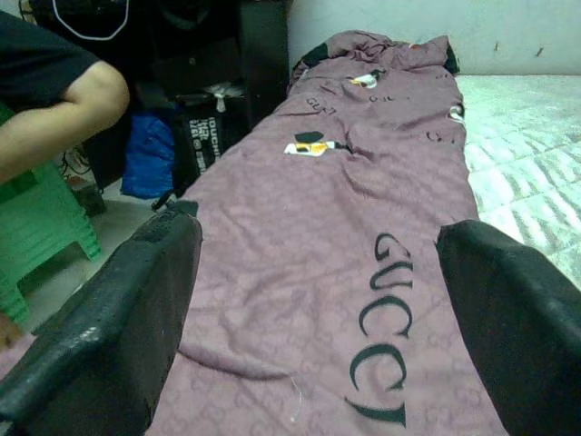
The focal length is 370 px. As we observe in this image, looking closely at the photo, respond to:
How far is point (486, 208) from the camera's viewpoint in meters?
0.497

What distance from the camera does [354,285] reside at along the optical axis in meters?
0.340

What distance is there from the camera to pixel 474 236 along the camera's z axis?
0.086m

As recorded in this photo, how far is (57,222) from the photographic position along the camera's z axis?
100.5 centimetres

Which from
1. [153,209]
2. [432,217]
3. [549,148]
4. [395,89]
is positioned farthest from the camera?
[153,209]

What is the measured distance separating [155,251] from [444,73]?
1.150 metres

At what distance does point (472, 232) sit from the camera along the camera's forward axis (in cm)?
8.8

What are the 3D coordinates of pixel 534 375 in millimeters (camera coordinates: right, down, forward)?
(42, 28, 64)

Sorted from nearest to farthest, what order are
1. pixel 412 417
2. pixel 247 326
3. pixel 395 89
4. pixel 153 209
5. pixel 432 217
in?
1. pixel 412 417
2. pixel 247 326
3. pixel 432 217
4. pixel 395 89
5. pixel 153 209

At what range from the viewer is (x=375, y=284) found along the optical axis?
1.107ft

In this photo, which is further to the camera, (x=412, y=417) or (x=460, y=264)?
(x=412, y=417)

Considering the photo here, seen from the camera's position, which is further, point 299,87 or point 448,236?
point 299,87

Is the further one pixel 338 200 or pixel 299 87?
pixel 299 87

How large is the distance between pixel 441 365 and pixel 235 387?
14.5 cm

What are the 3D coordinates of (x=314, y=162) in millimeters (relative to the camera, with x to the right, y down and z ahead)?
(41, -84, 601)

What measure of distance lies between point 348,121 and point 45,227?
81.7 centimetres

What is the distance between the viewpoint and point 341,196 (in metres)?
0.505

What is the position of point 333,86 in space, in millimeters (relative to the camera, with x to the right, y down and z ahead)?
(118, -338, 984)

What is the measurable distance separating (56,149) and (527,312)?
3.190 ft

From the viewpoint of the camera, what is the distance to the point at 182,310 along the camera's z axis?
3.46 inches

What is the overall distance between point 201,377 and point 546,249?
390 mm

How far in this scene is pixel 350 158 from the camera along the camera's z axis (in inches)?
23.92

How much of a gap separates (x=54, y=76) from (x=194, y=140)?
464 millimetres
